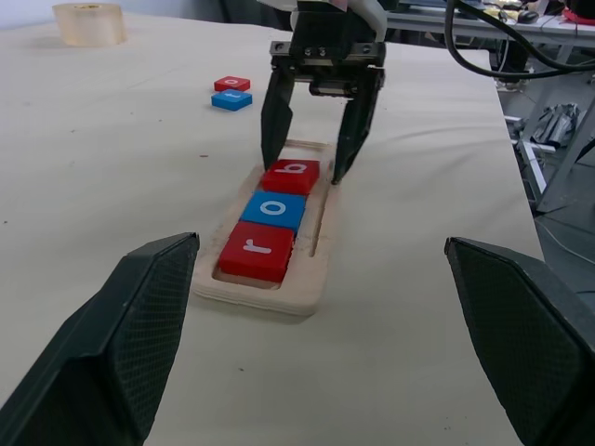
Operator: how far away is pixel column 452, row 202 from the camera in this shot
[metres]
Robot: about 0.263 m
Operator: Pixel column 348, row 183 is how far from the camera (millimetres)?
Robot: about 268 mm
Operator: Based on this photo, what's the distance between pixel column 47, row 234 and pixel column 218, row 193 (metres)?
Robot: about 0.103 m
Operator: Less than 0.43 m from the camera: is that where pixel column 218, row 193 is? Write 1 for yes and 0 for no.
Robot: 1
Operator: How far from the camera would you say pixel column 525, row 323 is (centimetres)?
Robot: about 6.9 cm
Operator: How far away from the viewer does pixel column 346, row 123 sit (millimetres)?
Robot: about 236 mm
